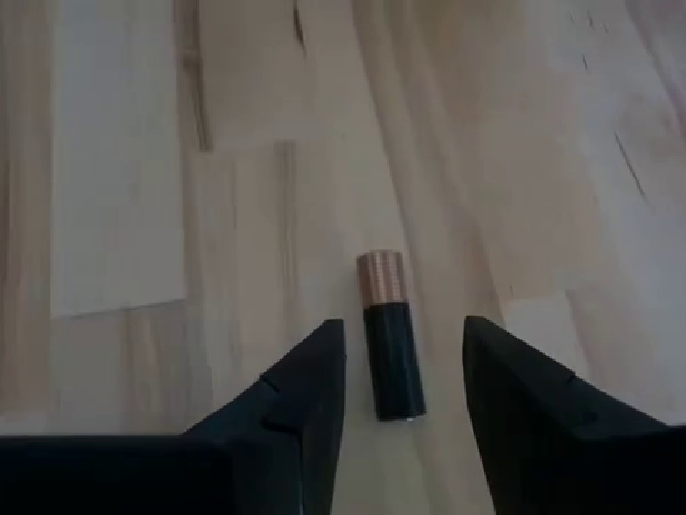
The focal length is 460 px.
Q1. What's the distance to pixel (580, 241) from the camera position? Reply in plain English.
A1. Close to 15.2 centimetres.

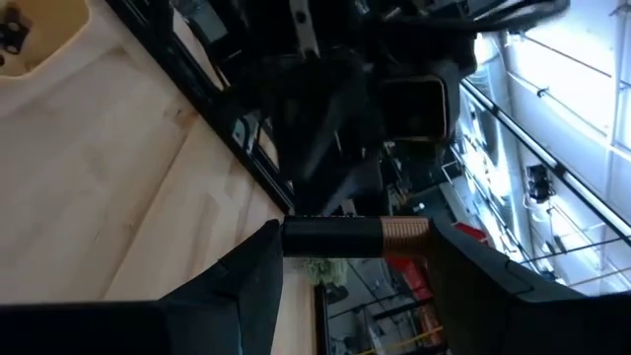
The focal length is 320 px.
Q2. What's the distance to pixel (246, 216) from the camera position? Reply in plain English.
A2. Close to 52.1 centimetres.

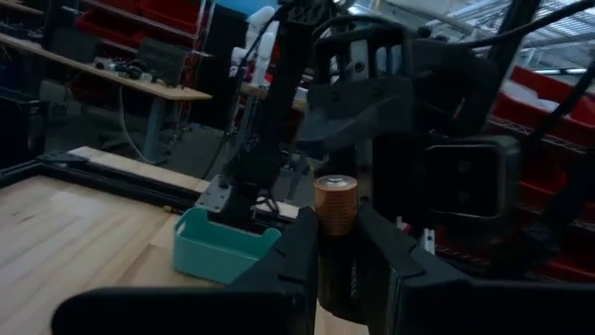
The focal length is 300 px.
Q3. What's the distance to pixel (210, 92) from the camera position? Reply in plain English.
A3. Close to 353.5 centimetres.

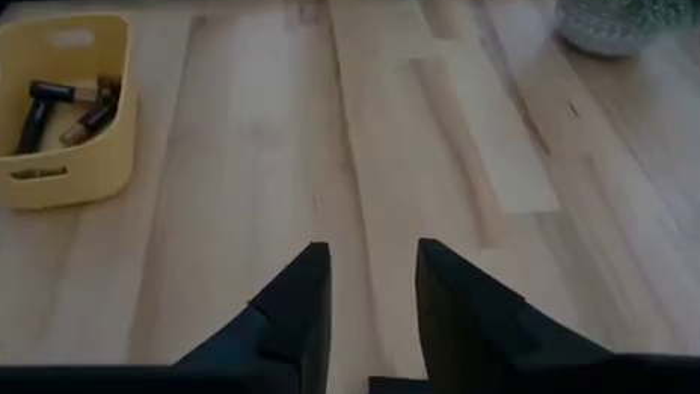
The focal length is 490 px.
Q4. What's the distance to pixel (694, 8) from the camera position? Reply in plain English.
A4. Close to 37.8 centimetres.

